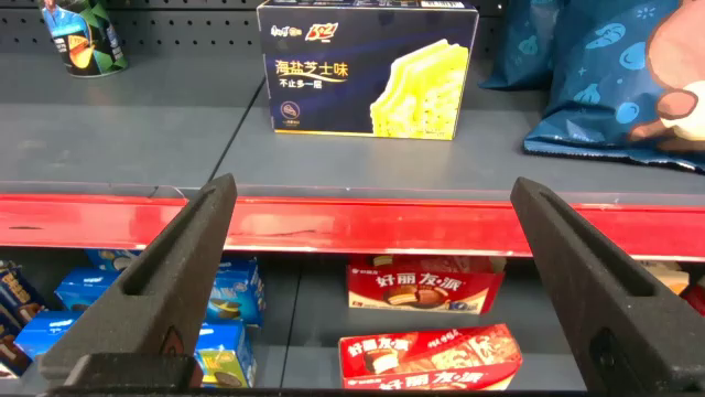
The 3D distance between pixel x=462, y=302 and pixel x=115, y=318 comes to 24 in.
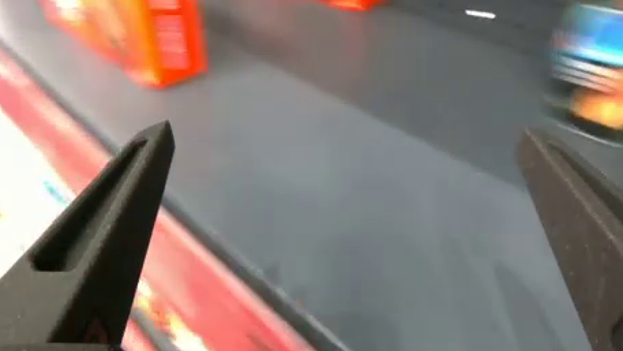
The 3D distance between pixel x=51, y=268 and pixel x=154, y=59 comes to 9 in.
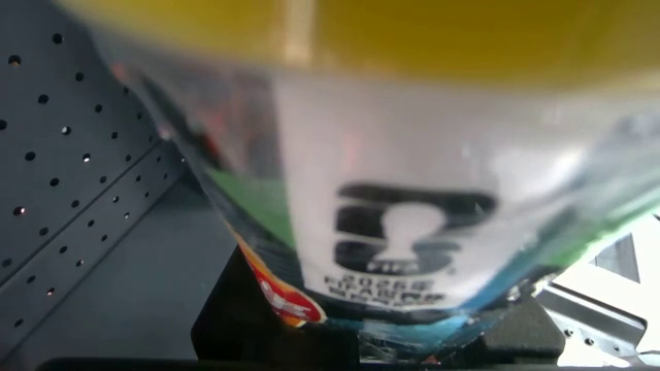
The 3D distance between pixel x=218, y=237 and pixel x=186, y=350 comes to 4 in.
